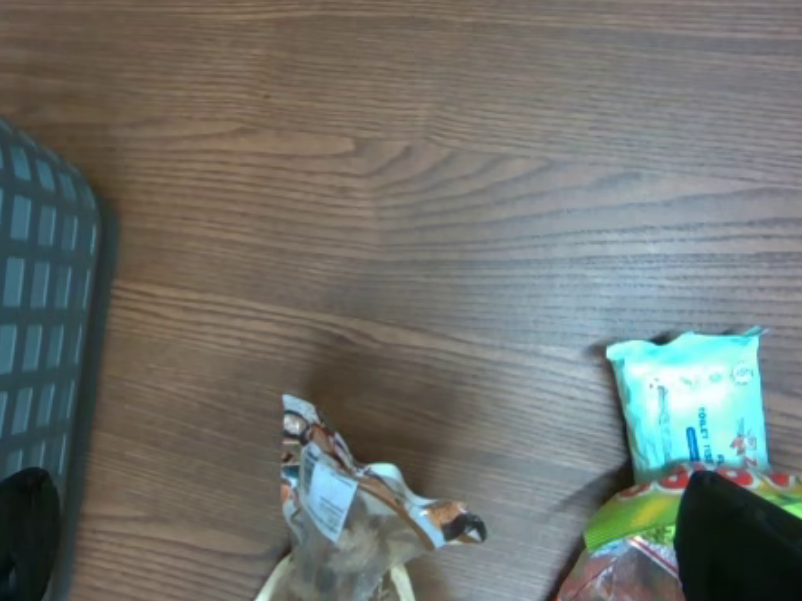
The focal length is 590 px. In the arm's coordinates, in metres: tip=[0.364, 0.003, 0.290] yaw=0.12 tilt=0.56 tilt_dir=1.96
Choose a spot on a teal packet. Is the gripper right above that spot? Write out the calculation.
Teal packet: at (688, 379)
Going straight down, the gripper lands at: (431, 387)
Gap right in the image ≈ 0.144 m
Gap up in the image ≈ 0.010 m
Image right, in the arm's axes = (cos(yaw), sin(yaw)) = (cos(0.12), sin(0.12)) = (0.993, 0.120)
Image up, in the arm's axes = (-sin(yaw), cos(yaw)) = (-0.120, 0.993)
Move = gap right * image right + gap up * image up = 0.144 * (0.993, 0.120) + 0.010 * (-0.120, 0.993) = (0.142, 0.027) m
Goal = tip + move = (0.364, 0.003) + (0.142, 0.027) = (0.506, 0.030) m
Distance to move = sqrt(0.142^2 + 0.027^2) = 0.145 m
Lined up (within 0.02 m)? 0.145 >= 0.02, so no
